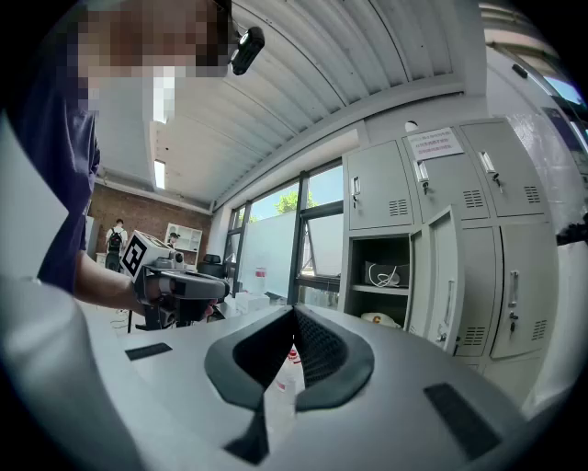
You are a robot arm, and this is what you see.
[request] does point (302, 147) exceed 2600 mm in distance from the camera
A) No
B) Yes
[reply] A
[request] What is the Euclidean distance between point (379, 320) and point (390, 292)?
A) 285 mm
B) 143 mm
[reply] B
[request] What's the z-distance of point (390, 292) from the camera?
A) 109 mm
B) 223 mm
C) 456 mm
[reply] C
[request] How far off is point (391, 180) from whoever took this picture?
A) 480 mm
B) 321 mm
[reply] A
